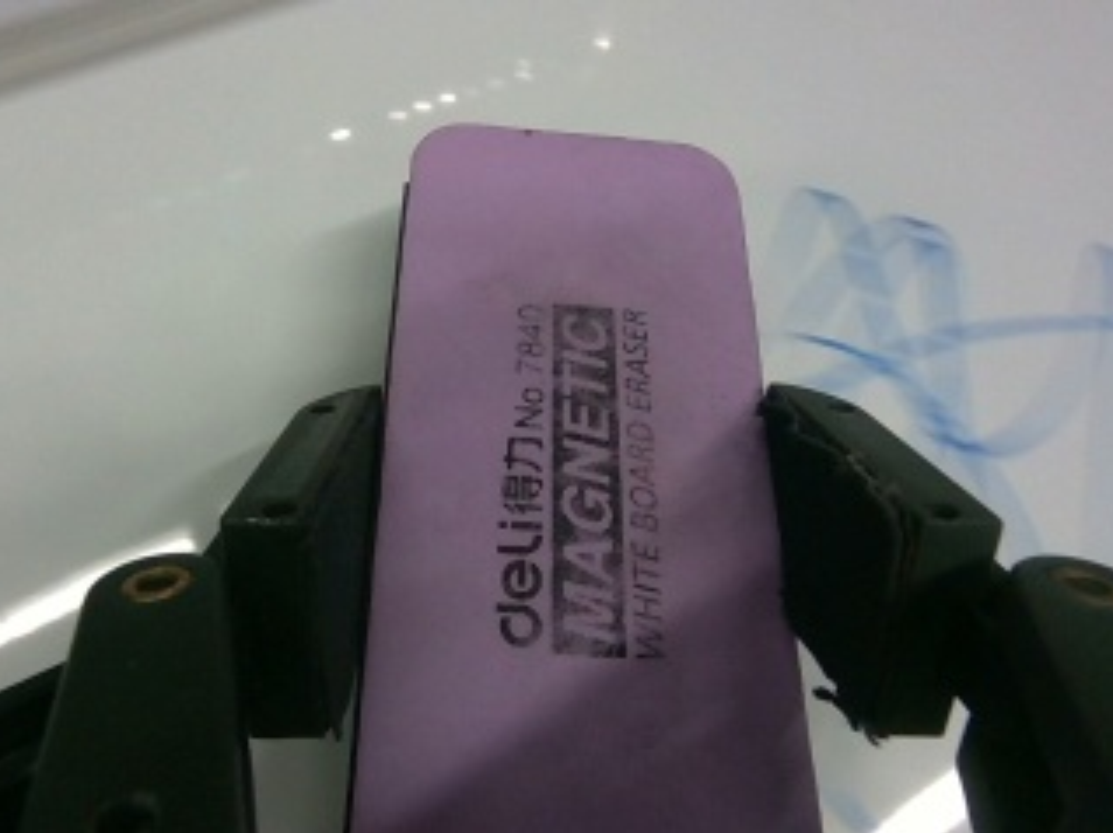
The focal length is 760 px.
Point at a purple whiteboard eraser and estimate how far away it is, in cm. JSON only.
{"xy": [586, 705], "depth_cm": 7.6}
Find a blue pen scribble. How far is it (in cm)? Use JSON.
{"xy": [869, 271], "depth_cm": 14.8}
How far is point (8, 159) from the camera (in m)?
0.139
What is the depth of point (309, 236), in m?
0.139
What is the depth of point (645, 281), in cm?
9.7
